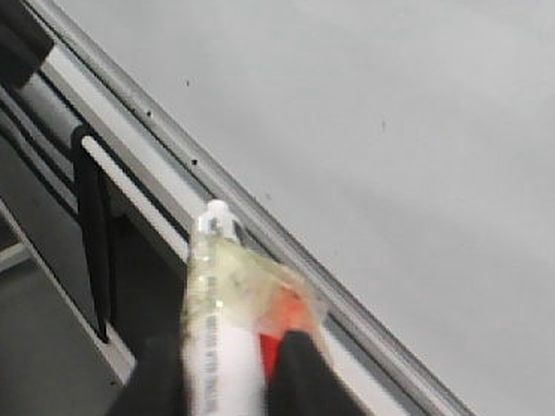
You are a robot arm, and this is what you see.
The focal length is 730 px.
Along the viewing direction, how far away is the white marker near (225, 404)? roughly 9.6 centimetres
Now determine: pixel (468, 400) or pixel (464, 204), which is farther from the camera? pixel (468, 400)
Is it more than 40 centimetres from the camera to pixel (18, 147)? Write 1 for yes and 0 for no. 1
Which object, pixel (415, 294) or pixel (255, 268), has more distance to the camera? pixel (415, 294)
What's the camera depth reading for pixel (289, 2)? roughly 28.0 centimetres
